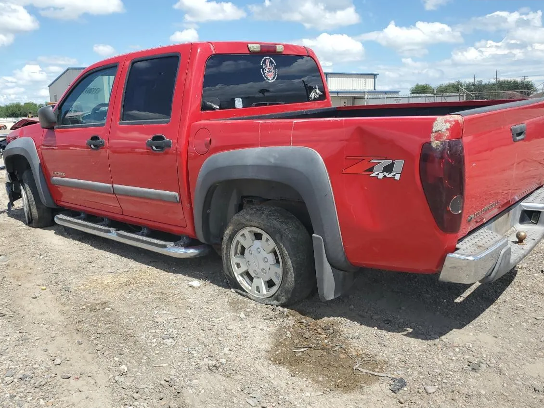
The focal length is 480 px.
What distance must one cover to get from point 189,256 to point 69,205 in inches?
88.9

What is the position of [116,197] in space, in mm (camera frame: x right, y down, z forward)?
(-1506, -65, 4673)

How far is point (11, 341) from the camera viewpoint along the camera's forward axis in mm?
3283

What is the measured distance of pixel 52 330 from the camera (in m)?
3.43

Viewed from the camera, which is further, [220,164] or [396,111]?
[396,111]

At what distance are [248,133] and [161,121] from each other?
0.99m

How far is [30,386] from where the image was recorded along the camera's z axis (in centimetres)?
275

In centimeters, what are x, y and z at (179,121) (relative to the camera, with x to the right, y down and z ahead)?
(-74, -66, 385)

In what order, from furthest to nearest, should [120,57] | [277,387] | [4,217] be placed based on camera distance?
[4,217], [120,57], [277,387]

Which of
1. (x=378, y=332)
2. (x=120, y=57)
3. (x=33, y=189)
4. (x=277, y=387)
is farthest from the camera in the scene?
(x=33, y=189)

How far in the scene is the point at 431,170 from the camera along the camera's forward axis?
8.37ft

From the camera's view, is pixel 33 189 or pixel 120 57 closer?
pixel 120 57

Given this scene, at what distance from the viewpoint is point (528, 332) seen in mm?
3147

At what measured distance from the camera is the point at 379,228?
9.37 feet

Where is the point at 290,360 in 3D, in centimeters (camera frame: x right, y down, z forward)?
(11, 95, 294)

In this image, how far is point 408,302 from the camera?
3637mm

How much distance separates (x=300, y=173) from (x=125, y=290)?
1.98 meters

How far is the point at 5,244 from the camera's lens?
5.63m

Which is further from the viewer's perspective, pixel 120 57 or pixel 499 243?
pixel 120 57

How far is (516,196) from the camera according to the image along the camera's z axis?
11.4 ft

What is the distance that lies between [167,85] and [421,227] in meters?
2.43

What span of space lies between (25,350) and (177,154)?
174 centimetres

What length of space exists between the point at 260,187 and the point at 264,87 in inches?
48.0
